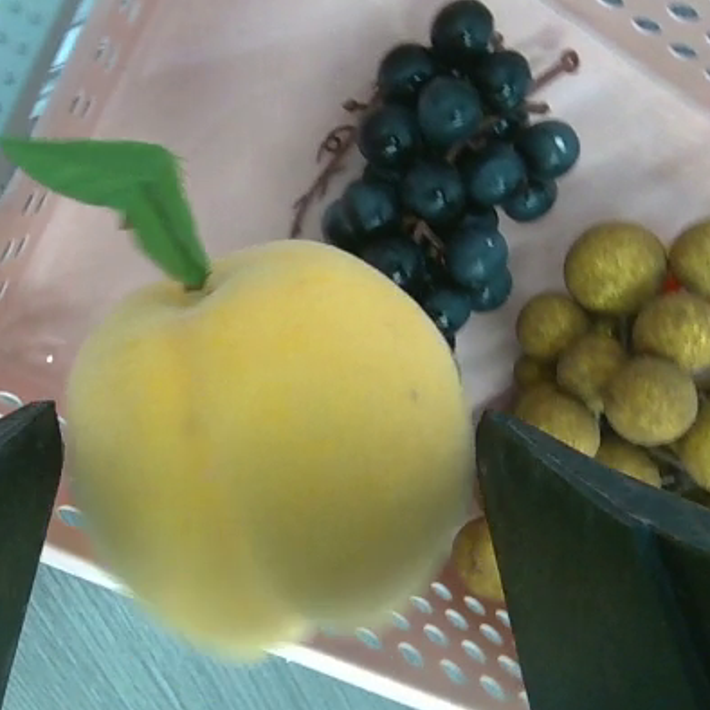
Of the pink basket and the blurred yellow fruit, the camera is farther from the pink basket.
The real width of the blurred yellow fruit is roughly 3.0 inches.
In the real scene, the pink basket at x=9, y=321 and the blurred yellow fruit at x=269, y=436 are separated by 5.5 inches, point to point.
